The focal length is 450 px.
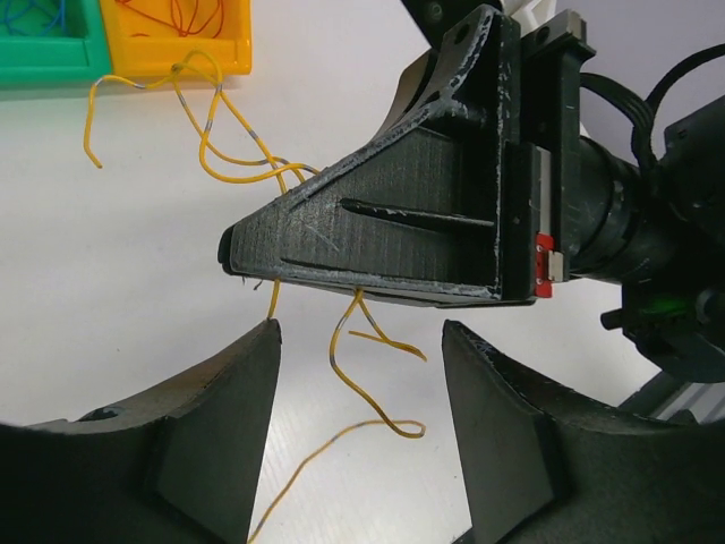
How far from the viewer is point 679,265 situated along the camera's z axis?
0.20 meters

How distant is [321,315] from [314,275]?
0.26 metres

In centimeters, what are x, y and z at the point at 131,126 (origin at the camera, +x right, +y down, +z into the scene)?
(-19.7, -12.9, 37.2)

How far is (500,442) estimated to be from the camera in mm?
85

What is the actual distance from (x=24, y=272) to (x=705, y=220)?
0.39 m

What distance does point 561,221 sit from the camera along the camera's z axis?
0.478 feet

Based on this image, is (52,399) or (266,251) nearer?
(266,251)

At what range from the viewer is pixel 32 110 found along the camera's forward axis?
0.34m

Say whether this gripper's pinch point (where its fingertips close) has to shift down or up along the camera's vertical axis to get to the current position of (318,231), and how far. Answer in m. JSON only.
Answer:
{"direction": "up", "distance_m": 0.031}

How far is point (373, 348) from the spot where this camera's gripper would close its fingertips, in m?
0.25

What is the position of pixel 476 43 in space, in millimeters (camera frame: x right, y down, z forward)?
(38, -81, 152)

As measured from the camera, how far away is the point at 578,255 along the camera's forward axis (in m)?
0.18

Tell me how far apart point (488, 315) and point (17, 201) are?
1.382 ft

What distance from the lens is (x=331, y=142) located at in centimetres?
46.4

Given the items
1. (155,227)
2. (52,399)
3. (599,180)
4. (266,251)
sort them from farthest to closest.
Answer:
(155,227) → (52,399) → (599,180) → (266,251)

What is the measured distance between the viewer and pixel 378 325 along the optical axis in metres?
0.41

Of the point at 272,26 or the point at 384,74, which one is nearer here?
the point at 272,26

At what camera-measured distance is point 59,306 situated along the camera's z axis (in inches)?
11.86

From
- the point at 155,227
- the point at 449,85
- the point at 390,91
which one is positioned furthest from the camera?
the point at 390,91

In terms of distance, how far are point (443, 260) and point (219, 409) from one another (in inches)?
3.53

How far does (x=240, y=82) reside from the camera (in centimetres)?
44.0

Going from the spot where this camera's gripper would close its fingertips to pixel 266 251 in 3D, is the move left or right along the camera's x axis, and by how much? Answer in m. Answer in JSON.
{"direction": "left", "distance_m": 0.026}

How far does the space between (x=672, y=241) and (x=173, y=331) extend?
0.31 m

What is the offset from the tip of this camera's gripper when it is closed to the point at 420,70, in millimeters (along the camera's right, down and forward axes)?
(24, -100, 26)

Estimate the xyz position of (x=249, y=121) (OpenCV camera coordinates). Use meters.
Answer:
(-0.111, -0.152, 0.428)

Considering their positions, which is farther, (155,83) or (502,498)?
(155,83)

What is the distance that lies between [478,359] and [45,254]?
1.068 ft
